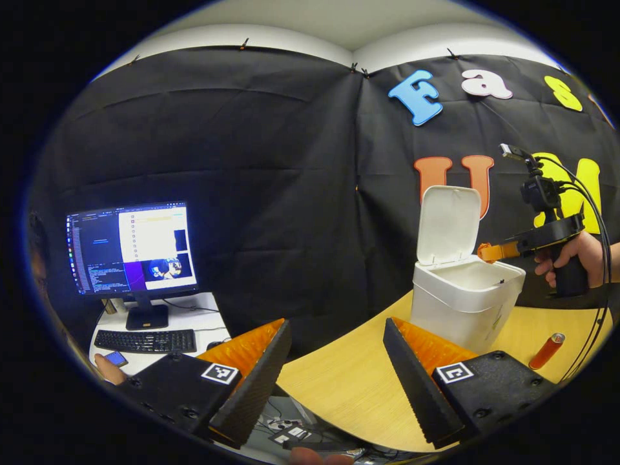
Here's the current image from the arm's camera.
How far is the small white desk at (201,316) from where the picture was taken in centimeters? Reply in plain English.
Depth: 55.4cm.
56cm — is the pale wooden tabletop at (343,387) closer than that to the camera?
yes
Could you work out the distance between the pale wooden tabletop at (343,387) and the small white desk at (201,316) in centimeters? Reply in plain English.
I'd say 48.4cm.
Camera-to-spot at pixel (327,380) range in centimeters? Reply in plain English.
Looks like 37.4cm.
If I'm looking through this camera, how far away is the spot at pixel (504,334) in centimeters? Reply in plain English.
That's 31.3cm.
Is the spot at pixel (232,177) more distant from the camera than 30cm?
yes
